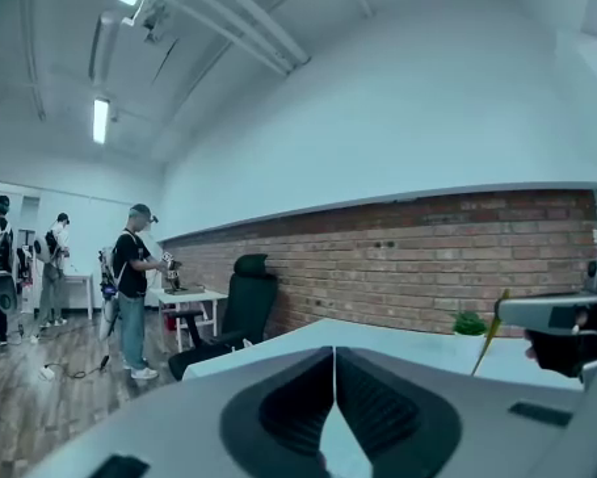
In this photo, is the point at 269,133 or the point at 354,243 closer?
the point at 354,243

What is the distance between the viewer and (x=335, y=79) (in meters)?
1.192

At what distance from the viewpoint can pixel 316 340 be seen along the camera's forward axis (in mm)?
791

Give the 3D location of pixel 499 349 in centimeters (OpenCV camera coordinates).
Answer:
(72.9, 41.7, 43.9)

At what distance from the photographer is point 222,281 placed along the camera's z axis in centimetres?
198.2

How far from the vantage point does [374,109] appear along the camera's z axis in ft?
3.142

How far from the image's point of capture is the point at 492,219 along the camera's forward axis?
62.8cm

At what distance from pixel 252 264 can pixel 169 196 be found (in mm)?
2989

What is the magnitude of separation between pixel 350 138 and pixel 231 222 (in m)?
1.195

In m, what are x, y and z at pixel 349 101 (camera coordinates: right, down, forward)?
(0.288, -0.866, 1.080)

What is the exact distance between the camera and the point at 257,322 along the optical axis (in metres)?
1.214

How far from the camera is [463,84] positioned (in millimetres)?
634

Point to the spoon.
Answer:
[491,331]

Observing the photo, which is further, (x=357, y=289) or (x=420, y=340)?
(x=357, y=289)

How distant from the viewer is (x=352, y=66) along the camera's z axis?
111.1 cm

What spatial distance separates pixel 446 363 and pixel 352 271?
0.670m

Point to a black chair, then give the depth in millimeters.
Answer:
(246, 302), 1346 millimeters

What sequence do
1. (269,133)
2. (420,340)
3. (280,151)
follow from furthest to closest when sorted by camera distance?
(269,133)
(280,151)
(420,340)

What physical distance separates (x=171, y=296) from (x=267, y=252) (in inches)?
39.73
